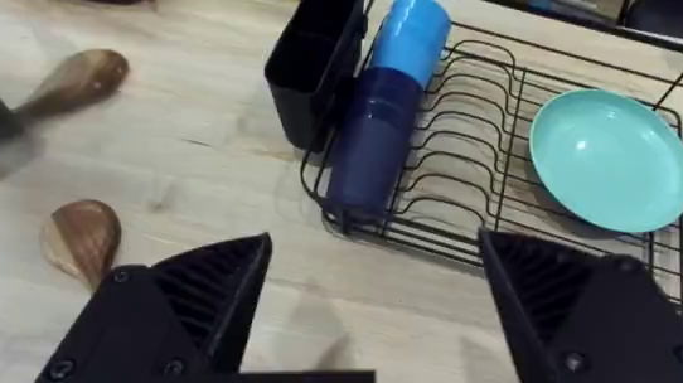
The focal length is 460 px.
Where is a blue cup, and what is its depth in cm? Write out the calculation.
Position in the image: (411, 37)
Endpoints: (383, 25), (441, 49)
Apparent span = sqrt((441 - 383)^2 + (49 - 25)^2) = 63 px
Real span: about 6.7 cm
Depth = focal length * real span / apparent span = 460 * 6.7 / 63 = 48.9 cm
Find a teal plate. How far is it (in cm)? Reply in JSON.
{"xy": [610, 158], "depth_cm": 51.4}
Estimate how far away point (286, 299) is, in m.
0.44
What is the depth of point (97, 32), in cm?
56.9
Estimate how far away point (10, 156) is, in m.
0.49
